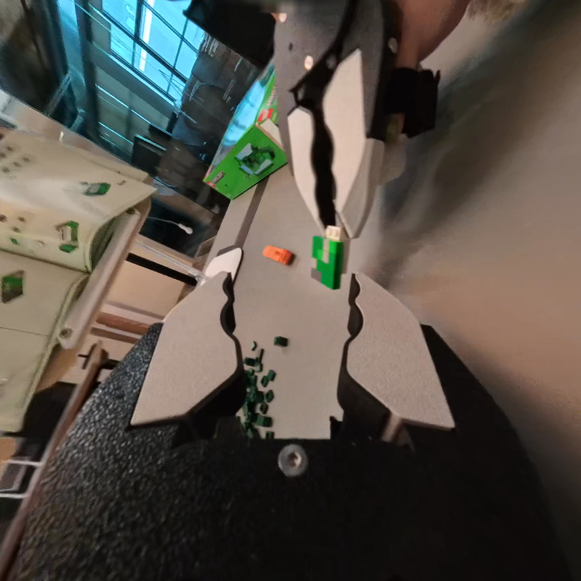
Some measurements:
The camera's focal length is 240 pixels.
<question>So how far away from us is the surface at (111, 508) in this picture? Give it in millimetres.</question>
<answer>Approximately 43 mm.</answer>
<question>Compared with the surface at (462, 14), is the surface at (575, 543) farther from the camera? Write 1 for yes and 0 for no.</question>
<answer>0</answer>
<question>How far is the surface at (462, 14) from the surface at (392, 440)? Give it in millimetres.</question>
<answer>Approximately 235 mm.</answer>
